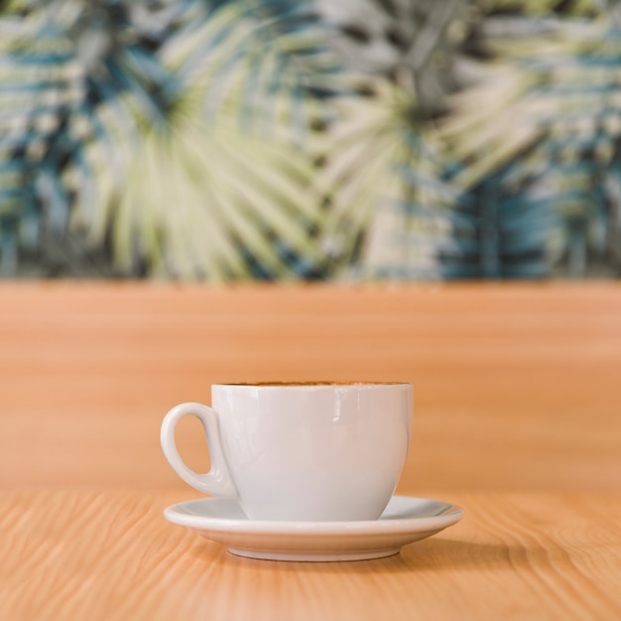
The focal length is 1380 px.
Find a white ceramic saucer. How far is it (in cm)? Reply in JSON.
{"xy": [315, 535], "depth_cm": 65.2}
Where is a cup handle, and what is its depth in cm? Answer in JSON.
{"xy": [214, 444], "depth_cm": 72.5}
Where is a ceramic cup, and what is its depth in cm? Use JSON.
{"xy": [300, 446], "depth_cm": 69.3}
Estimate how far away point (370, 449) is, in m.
0.70
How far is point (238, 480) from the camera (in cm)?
71.7
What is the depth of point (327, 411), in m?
0.69
